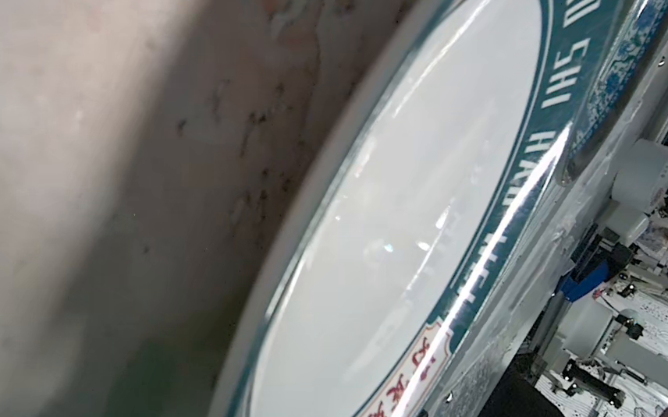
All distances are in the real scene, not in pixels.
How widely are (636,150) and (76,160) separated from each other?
91.7 cm

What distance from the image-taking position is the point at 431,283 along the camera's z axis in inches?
7.46

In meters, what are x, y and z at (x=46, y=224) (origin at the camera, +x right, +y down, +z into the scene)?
(-0.033, 0.002, 0.056)

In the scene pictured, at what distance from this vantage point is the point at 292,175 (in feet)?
0.310

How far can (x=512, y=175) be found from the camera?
0.637ft

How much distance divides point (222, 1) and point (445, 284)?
15.3 centimetres

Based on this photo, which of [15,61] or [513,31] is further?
[513,31]

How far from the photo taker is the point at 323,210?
72 mm

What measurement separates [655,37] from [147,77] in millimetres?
317

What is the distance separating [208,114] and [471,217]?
0.134 m

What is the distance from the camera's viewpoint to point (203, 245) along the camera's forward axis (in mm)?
82

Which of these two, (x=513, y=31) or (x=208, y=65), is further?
(x=513, y=31)

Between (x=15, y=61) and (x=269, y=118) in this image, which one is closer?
(x=15, y=61)

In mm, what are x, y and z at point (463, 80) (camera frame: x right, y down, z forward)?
(29, -28, 127)

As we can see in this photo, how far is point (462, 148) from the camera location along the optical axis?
0.500 ft

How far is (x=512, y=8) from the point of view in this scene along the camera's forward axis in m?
0.123

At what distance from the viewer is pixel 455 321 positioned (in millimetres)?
220

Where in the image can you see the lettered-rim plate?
(406, 207)
